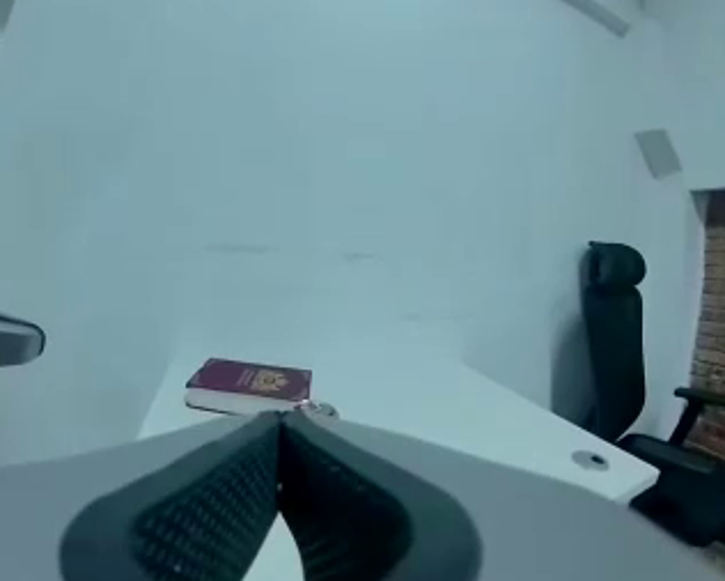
Where along the depth axis is pixel [33, 210], counting from the camera? [inches] 22.9 inches
Quick one: depth of pixel [333, 308]? [inches] 35.2 inches
Distance to pixel [65, 288] exceeds distance to pixel [147, 458] by how much? [inches] 22.3 inches
Is pixel [370, 536] or pixel [581, 311] the nearer one? pixel [370, 536]
Find the depth of pixel [586, 210]. [inches] 47.5 inches
Between pixel [65, 288] and pixel [333, 308], what's the distance? [inches] 26.7 inches
Measure how far pixel [581, 311] and pixel [33, 210] are from each other. [inches] 69.1 inches
